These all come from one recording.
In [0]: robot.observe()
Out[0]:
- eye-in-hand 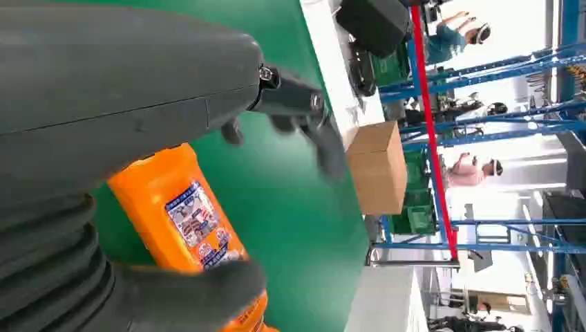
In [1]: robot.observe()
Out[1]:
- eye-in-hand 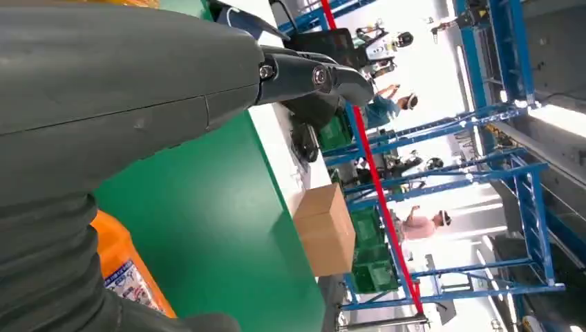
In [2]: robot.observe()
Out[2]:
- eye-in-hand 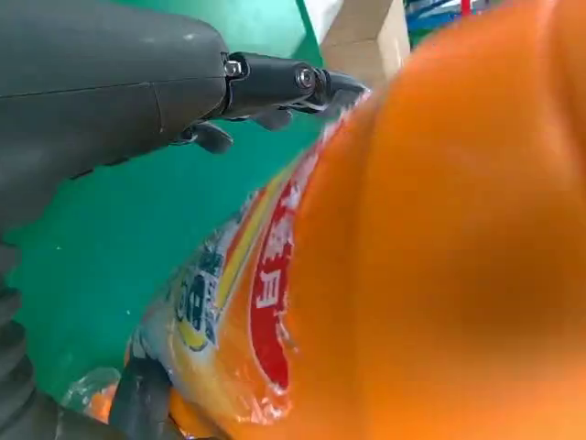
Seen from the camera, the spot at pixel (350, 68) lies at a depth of 776 millimeters.
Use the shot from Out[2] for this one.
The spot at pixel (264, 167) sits 614 millimeters from the camera.
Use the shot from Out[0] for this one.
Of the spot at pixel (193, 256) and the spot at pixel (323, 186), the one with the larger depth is the spot at pixel (323, 186).
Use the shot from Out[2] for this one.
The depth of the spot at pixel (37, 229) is 316 millimeters.
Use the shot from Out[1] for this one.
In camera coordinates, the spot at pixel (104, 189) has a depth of 362 millimeters.
